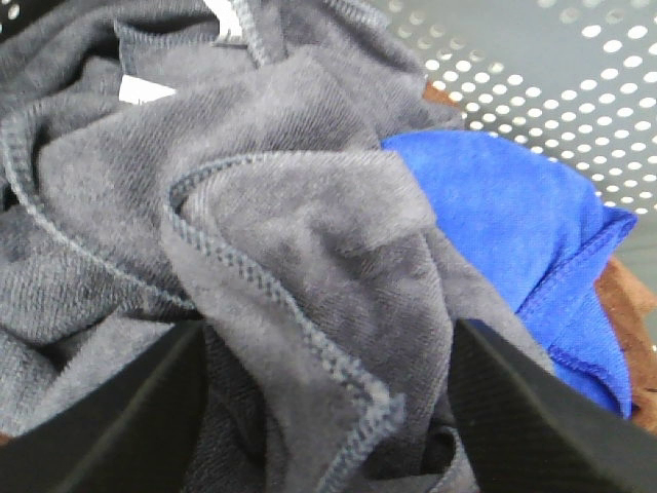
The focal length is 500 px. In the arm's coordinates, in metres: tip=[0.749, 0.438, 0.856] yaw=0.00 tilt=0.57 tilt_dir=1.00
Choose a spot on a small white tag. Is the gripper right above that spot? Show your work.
Small white tag: pixel (138, 91)
Going straight down, the gripper lands at: (326, 357)
Gap right in the image ≈ -0.045 m
Gap up in the image ≈ 0.081 m
Image right, in the arm's axes = (cos(yaw), sin(yaw)) = (cos(0.00), sin(0.00)) = (1.000, 0.000)
Image up, in the arm's axes = (-sin(yaw), cos(yaw)) = (0.000, 1.000)
Move = gap right × image right + gap up × image up = -0.045 × (1.000, 0.000) + 0.081 × (0.000, 1.000) = (-0.045, 0.081) m
New position = tip + move = (0.749, 0.438) + (-0.045, 0.081) = (0.704, 0.519) m
Length of the move = √((-0.045)² + 0.081²) = 0.093 m
Lined up (within 0.02 m)? 0.093 ≥ 0.02, so no
